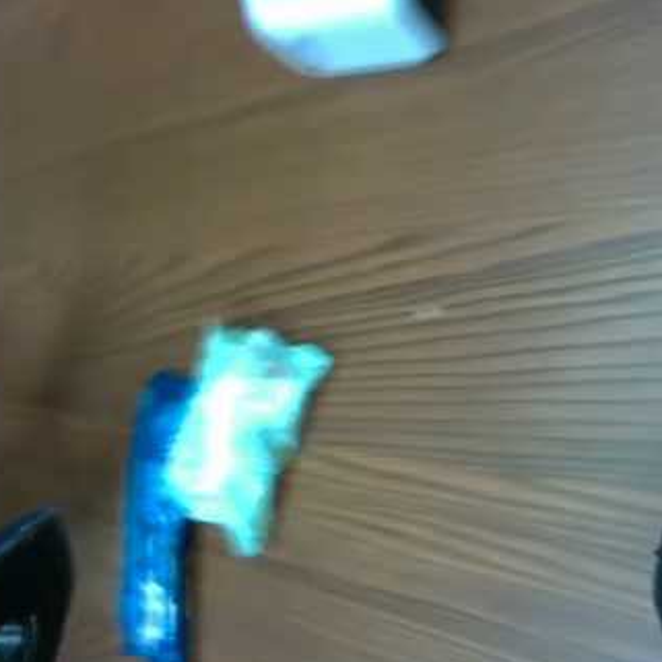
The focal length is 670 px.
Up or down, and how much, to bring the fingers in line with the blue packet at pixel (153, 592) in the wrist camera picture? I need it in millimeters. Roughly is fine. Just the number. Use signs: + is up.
-284
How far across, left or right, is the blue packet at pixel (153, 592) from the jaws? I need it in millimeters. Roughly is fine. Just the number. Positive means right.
-137
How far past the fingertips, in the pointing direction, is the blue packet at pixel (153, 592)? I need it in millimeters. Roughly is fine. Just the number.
243
